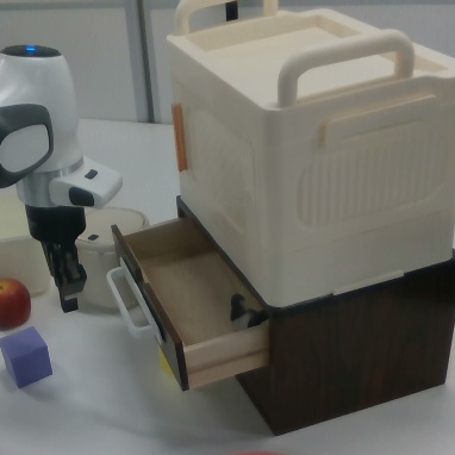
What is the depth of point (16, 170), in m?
0.775
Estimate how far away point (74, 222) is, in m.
0.902
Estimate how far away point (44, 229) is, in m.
0.897
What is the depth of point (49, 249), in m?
0.956
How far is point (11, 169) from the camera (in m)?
0.771
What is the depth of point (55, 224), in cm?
89.1
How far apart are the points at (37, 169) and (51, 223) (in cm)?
7.4
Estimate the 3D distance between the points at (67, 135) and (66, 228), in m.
0.120
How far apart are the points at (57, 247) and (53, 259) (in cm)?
2.4
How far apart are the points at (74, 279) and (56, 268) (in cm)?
4.5
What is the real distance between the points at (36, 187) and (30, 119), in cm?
10.7
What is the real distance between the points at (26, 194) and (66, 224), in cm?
6.2
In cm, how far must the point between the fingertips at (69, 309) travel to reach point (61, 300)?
2.2
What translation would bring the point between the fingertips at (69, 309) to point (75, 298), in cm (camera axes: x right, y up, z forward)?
1.0, 1.5, -2.3
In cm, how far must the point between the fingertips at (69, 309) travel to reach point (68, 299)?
3.0
